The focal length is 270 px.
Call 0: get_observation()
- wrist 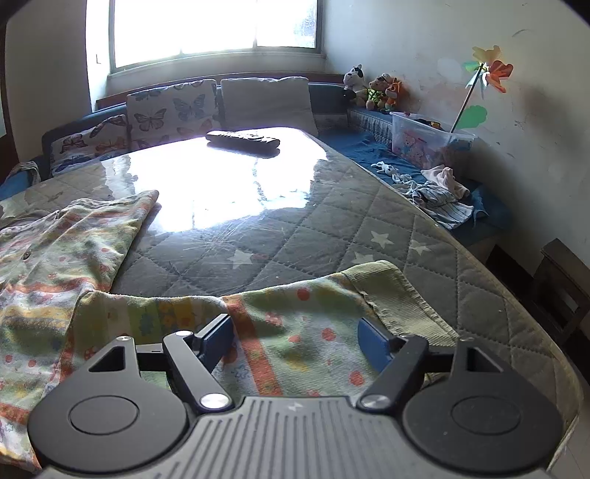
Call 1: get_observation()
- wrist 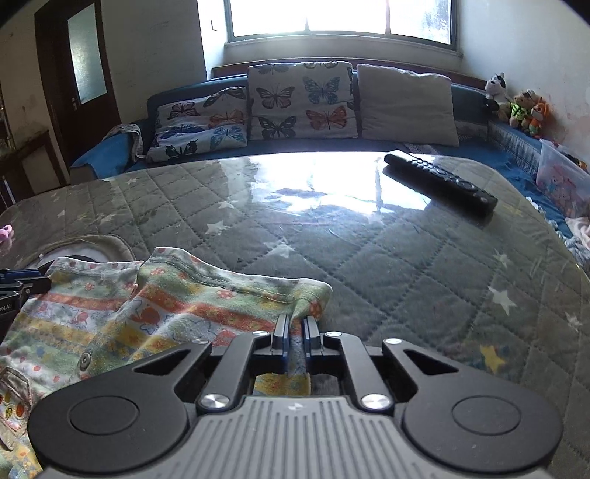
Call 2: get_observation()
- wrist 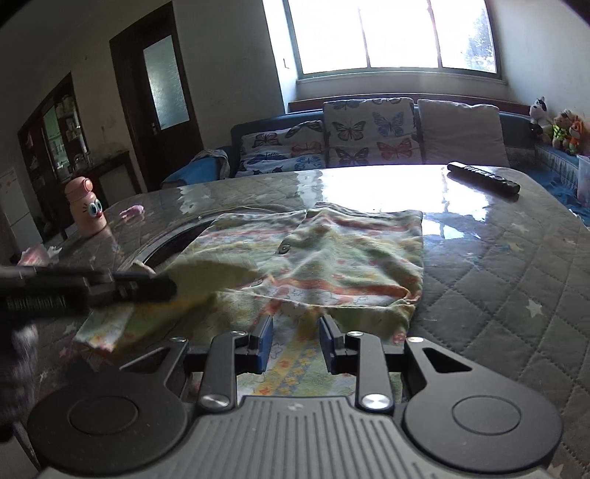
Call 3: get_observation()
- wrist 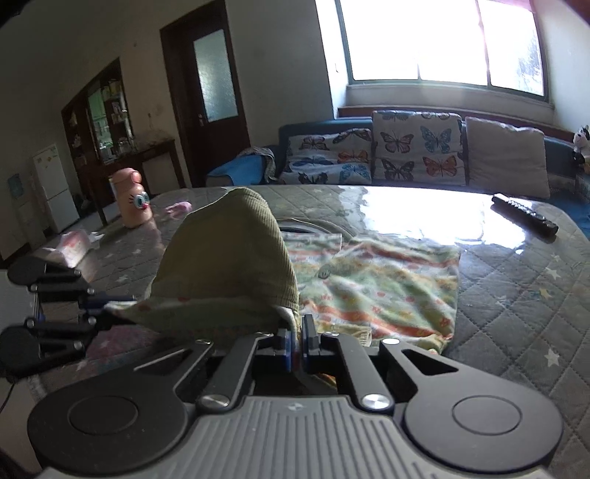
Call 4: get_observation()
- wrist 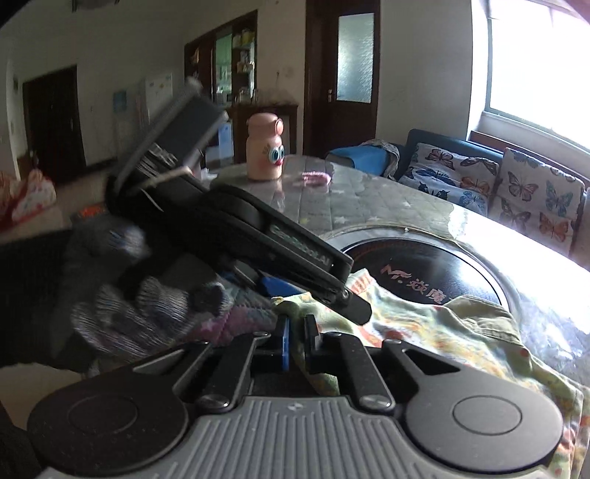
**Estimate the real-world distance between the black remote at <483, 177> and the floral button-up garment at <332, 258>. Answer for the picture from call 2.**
About 37.8 centimetres

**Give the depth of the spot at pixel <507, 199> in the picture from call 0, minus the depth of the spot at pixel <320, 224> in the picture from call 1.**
77.3 centimetres

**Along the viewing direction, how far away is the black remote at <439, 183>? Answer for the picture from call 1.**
About 30.1 centimetres

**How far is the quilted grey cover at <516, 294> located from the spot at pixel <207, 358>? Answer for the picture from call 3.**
About 34.7 centimetres

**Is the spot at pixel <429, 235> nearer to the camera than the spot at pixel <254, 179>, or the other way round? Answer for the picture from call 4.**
The spot at pixel <429, 235>

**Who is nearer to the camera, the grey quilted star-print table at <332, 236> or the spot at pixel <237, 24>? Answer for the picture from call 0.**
The grey quilted star-print table at <332, 236>

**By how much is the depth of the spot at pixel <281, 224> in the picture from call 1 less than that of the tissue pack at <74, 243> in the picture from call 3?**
24.9 centimetres

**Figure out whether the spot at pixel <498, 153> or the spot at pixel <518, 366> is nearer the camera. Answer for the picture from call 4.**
The spot at pixel <518, 366>

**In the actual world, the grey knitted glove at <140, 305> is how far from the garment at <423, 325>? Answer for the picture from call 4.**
About 23.4 centimetres

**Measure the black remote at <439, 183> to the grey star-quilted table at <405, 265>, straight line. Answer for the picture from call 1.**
About 15.8 centimetres

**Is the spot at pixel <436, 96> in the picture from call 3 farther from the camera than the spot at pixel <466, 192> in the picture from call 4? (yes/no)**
Yes

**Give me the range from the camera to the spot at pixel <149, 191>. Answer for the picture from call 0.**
About 30.6 centimetres

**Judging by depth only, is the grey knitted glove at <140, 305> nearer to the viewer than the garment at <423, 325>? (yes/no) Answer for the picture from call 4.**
Yes

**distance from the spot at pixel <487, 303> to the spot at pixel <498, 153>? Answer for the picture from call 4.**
About 176.4 centimetres

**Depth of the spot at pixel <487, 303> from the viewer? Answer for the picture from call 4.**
About 25.5 centimetres

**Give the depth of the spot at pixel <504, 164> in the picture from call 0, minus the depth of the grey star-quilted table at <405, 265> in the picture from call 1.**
78.9 centimetres

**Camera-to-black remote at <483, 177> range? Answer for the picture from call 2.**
About 42.1 centimetres

